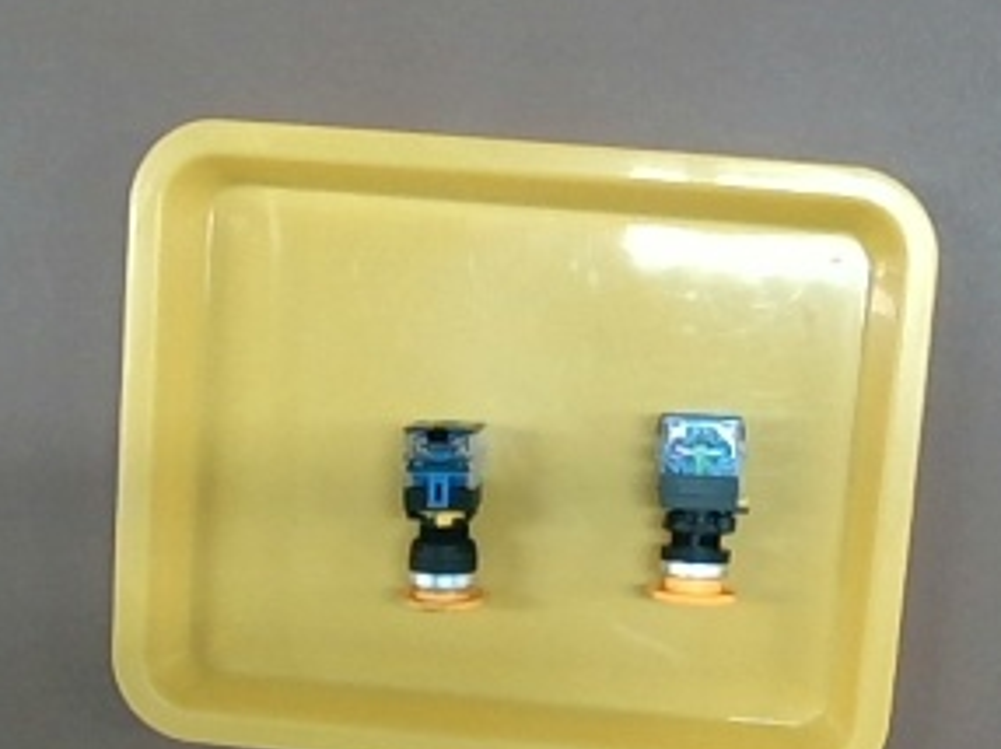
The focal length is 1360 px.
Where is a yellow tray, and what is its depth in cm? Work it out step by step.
Location: (337, 285)
Opposite edges: (123, 420), (911, 492)
Span in the image = √((911 - 123)² + (492 - 420)²) = 791 px
True span ≈ 33.0 cm
Depth = focal length × true span / span in the image = 1360 × 33.0 / 791 = 56.7 cm
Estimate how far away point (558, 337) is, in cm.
57.9
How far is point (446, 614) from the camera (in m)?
0.595
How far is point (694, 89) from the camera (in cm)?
56.3
